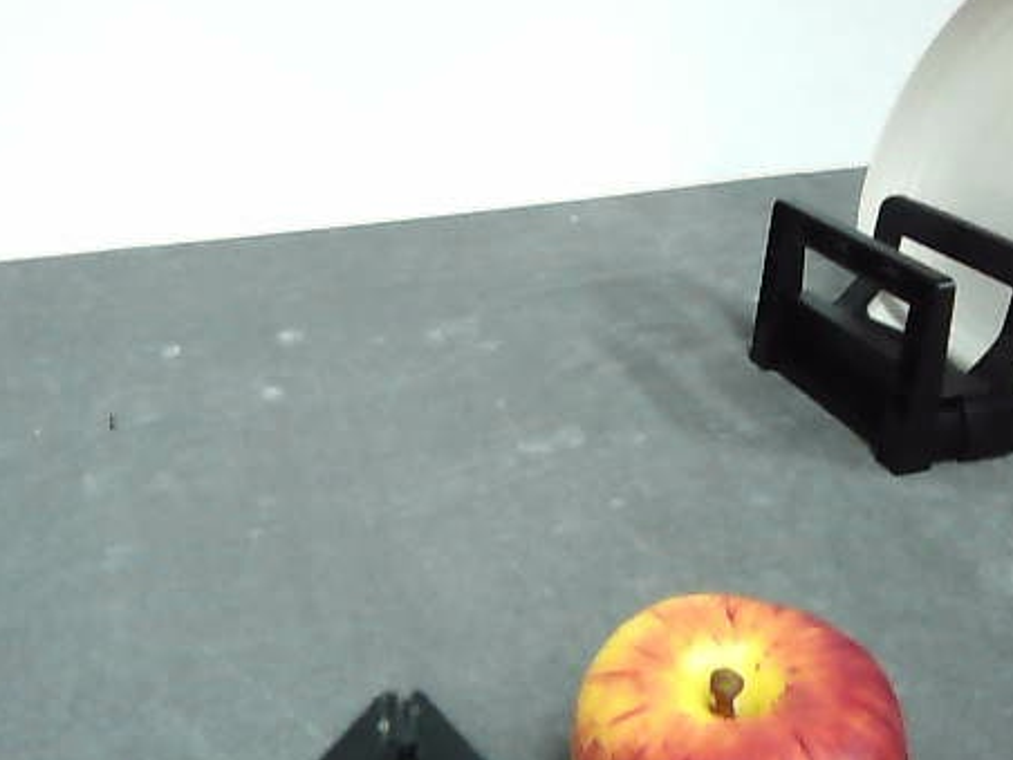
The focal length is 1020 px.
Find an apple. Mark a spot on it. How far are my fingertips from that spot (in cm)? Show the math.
Where the fingertips would meet: pixel (399, 726), depth ~ 13.3 cm
Apple: pixel (740, 756), depth ~ 20.4 cm
Forward = object depth - fingertip depth = 20.4 - 13.3 = 7.1 cm
Right of the fingertips ~ 6.8 cm
Down from the fingertips ~ 2.0 cm
Straight-line distance = sqrt(forward**2 + right**2 + down**2) = sqrt(7.1**2 + 6.8**2 + 2.0**2) = 10.0 cm
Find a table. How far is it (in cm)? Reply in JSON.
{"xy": [117, 566], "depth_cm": 37.3}
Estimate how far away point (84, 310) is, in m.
0.596
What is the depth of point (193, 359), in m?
0.531
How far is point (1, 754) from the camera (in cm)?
29.6
